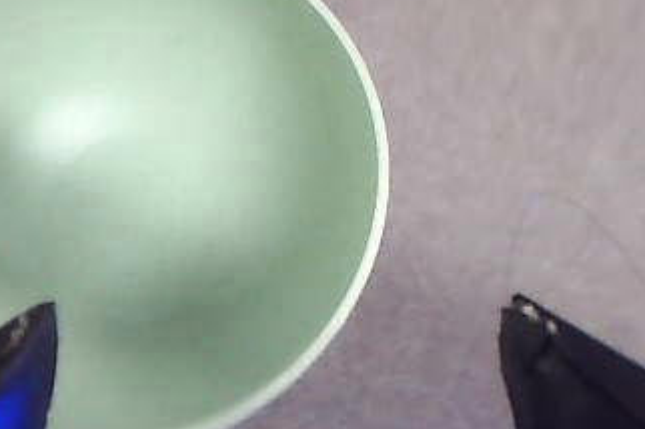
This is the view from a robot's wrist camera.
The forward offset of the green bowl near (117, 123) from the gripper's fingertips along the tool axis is 21.0 cm.
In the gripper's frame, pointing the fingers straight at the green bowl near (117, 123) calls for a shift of 6.2 cm left and 4.0 cm down.
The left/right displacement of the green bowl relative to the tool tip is 6.2 cm left.
